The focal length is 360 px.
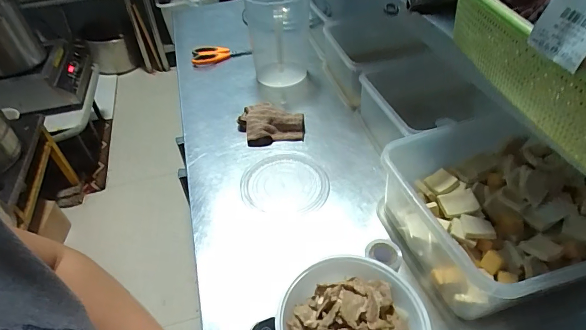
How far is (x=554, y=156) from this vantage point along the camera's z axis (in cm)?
62.5

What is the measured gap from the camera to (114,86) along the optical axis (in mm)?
2334

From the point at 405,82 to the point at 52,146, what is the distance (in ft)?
4.857

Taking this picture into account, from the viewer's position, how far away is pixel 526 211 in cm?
54.7

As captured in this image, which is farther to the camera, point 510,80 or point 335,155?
point 335,155

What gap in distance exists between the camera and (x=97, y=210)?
5.699ft

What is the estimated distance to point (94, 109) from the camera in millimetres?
2036

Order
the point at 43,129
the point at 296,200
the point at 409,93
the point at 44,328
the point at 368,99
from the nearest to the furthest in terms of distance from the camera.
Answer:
the point at 44,328
the point at 296,200
the point at 368,99
the point at 409,93
the point at 43,129

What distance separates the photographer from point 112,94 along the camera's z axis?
2.308 meters

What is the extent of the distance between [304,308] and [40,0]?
8.620 feet

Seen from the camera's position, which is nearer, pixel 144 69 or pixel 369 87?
pixel 369 87

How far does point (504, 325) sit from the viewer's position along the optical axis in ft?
1.649

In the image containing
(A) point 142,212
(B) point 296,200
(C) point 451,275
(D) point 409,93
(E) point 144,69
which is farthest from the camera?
(E) point 144,69

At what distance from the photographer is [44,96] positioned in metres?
1.587

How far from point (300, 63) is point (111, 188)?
4.145ft

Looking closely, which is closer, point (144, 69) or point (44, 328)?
point (44, 328)

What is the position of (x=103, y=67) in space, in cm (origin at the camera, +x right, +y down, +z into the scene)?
(-125.5, -64.3, 233.4)

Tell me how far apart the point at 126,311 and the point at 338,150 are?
535 mm

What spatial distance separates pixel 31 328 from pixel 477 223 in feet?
1.818

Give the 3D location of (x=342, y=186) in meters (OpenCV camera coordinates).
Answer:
(0.095, 0.041, 0.702)

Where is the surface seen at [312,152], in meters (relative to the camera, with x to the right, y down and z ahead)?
(0.040, -0.026, 0.760)

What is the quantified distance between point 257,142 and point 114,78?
6.510 feet

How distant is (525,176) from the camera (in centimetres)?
58.2
